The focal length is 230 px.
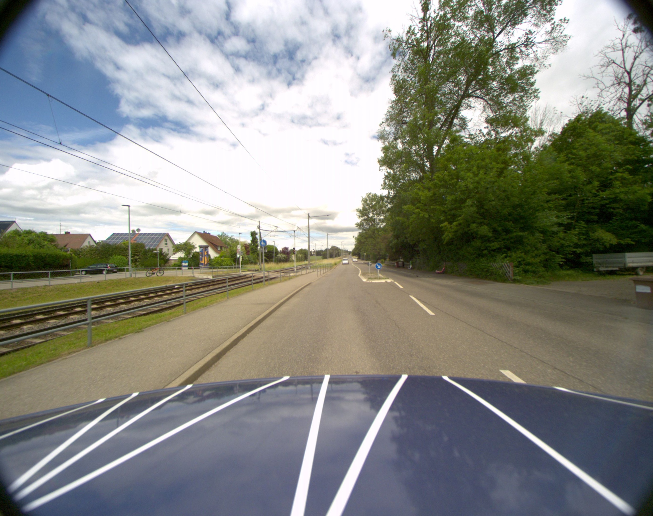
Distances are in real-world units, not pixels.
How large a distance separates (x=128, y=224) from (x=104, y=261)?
2081cm

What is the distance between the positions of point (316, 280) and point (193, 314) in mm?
10868

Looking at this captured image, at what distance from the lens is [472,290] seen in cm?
1193

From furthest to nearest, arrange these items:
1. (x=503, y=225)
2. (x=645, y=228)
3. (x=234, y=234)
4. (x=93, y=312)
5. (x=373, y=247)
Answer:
(x=234, y=234)
(x=373, y=247)
(x=645, y=228)
(x=503, y=225)
(x=93, y=312)

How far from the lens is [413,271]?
2491cm

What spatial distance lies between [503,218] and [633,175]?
13696mm

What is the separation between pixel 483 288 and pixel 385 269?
16667mm

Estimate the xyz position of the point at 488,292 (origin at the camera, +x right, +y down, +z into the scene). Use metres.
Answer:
(7.74, 1.54, 11.04)

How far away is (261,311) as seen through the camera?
7.00 meters

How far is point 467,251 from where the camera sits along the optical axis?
1647 cm

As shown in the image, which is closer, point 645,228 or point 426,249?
point 645,228

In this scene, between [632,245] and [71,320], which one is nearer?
[71,320]

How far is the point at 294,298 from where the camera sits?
9.66 m

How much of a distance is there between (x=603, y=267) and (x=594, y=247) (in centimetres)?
246

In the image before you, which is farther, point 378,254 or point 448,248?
point 378,254

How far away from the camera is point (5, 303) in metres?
11.6

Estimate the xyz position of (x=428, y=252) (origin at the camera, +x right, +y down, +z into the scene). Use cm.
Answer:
(1057, -82, 2412)

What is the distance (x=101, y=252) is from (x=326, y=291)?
3958 centimetres

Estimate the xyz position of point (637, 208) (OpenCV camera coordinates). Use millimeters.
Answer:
(21499, -3634, 15948)

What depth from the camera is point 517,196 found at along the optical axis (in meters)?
13.8

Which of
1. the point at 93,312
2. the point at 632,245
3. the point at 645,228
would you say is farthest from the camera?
the point at 632,245

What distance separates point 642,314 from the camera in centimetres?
640

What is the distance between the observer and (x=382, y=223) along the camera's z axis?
55963 millimetres
